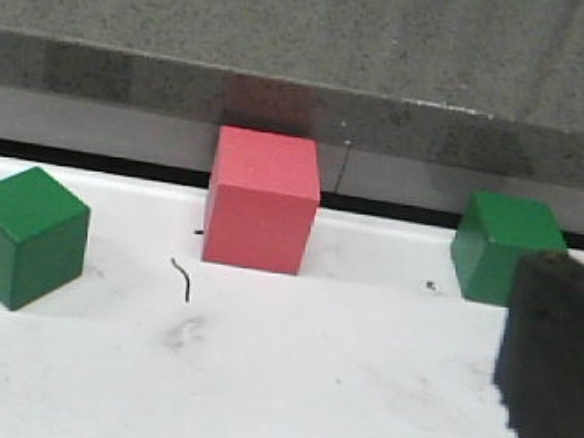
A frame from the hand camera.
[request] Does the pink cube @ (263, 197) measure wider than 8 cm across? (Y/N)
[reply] N
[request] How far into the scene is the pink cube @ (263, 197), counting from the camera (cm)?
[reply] 49.3 cm
